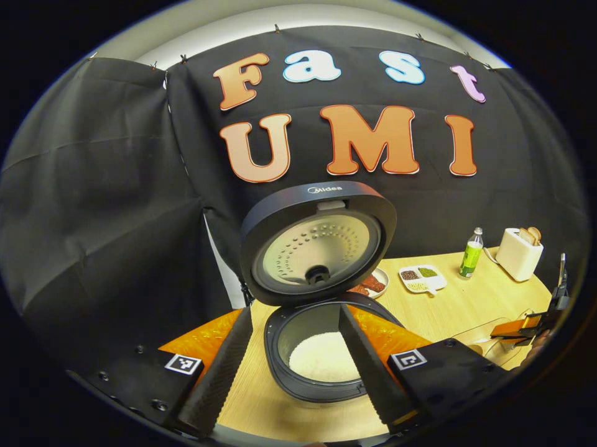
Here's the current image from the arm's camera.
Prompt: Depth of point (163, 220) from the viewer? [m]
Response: Around 0.683 metres

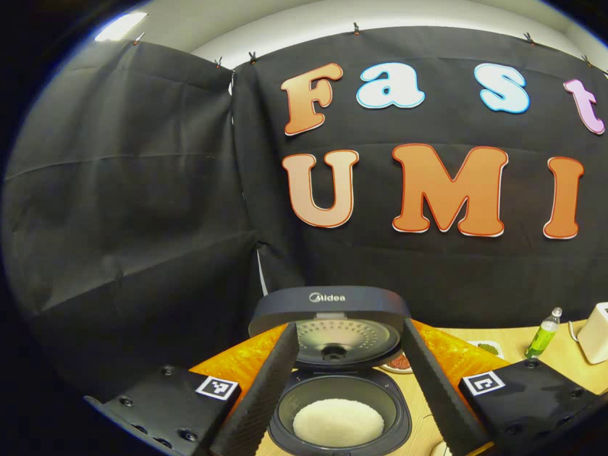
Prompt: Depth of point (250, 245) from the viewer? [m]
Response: Around 1.089 metres

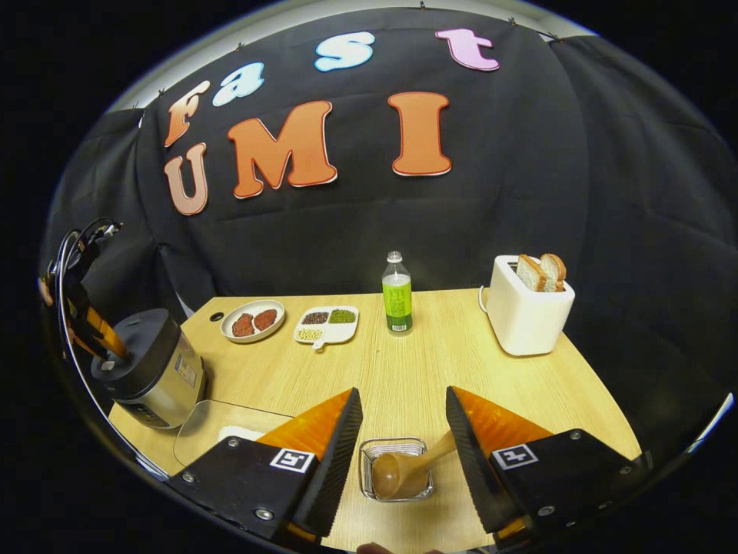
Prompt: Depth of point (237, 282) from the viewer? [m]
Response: Around 0.896 metres

